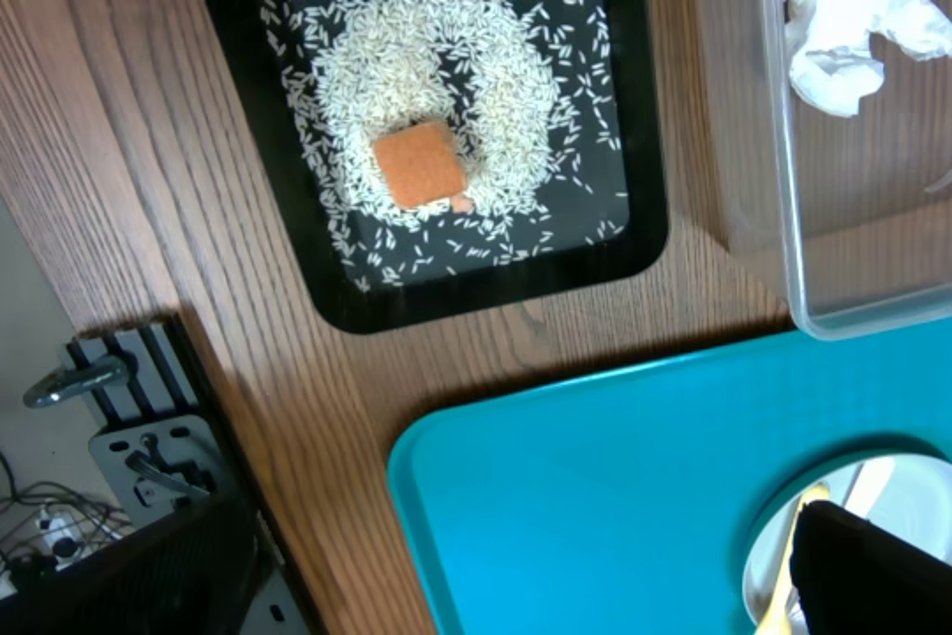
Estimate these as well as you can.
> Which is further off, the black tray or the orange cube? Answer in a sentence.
Between the black tray and the orange cube, the one lying at greater depth is the black tray.
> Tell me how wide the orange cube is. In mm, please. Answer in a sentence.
A grasp on the orange cube requires a jaw opening of about 37 millimeters.
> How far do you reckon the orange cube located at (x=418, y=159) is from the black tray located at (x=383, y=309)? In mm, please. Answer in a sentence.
The vector from the orange cube located at (x=418, y=159) to the black tray located at (x=383, y=309) has a length of 90 millimeters.
